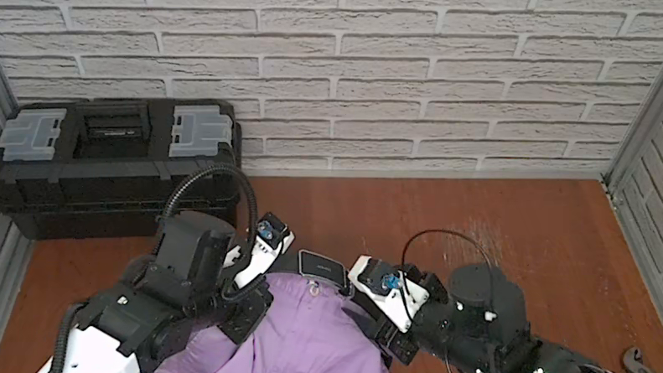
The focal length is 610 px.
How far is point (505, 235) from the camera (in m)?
1.143
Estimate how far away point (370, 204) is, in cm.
120.6
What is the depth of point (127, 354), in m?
0.509
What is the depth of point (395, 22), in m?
1.015
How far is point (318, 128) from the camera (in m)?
1.194
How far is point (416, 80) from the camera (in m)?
1.104
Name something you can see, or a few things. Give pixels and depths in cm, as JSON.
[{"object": "black plastic toolbox", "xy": [59, 170], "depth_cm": 99.8}]
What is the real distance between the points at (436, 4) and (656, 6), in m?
0.361
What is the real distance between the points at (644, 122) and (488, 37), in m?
0.360
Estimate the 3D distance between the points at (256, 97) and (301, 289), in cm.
47.0
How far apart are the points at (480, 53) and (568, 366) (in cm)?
66.7
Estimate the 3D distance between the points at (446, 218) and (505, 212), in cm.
11.7
